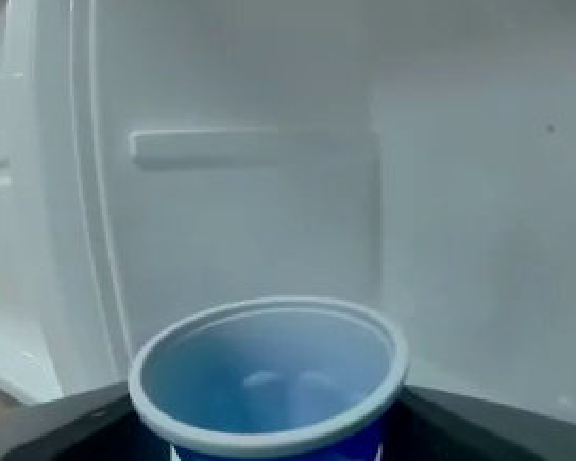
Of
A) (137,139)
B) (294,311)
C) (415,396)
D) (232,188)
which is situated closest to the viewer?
(415,396)

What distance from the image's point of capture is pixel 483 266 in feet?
0.479

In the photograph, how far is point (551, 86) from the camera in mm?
103

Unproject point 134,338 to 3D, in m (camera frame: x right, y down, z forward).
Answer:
(-0.072, 0.051, 0.138)

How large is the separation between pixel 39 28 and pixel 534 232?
244mm

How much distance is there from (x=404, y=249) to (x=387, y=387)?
130mm

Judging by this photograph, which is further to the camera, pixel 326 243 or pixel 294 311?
pixel 326 243

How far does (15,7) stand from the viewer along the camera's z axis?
11.1cm

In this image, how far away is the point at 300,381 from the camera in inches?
3.88

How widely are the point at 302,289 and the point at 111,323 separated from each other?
10.1cm

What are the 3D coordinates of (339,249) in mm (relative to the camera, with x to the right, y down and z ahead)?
(30, 11, 188)

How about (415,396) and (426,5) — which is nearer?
(415,396)

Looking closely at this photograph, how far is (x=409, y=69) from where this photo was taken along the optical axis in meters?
0.158

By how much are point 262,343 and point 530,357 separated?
132 millimetres

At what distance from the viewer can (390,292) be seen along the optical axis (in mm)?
204

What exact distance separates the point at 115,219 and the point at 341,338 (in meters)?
0.102

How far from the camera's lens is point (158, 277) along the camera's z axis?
139mm

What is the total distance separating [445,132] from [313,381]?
0.133 meters

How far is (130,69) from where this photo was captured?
0.385ft

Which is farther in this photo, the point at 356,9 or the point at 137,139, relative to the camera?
the point at 356,9

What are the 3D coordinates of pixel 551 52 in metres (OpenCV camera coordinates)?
(0.108, -0.072, 0.099)

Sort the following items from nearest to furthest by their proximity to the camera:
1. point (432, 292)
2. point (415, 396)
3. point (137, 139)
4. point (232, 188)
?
point (415, 396)
point (137, 139)
point (232, 188)
point (432, 292)

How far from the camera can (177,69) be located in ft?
0.416
